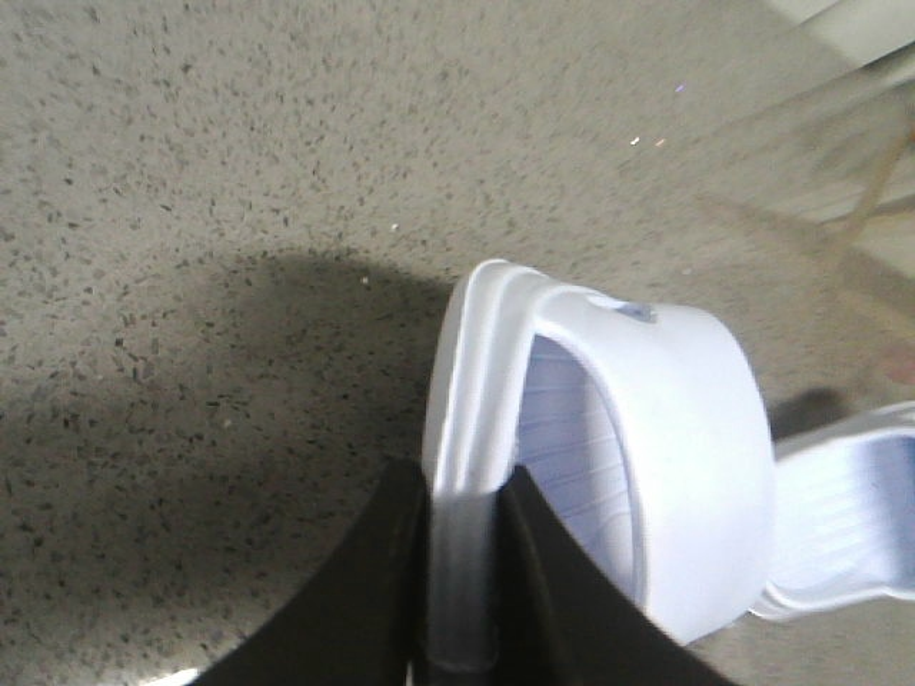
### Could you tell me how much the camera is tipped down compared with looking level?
approximately 45 deg

